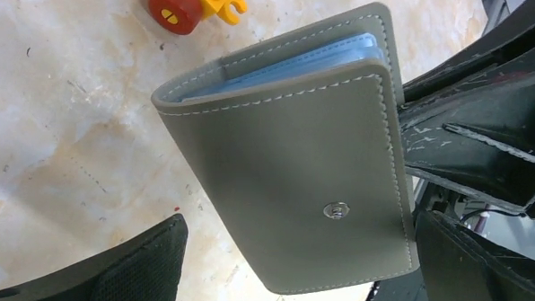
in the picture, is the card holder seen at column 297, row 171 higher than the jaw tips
Yes.

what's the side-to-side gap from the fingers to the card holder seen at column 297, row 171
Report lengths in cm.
Left 0.3 centimetres.

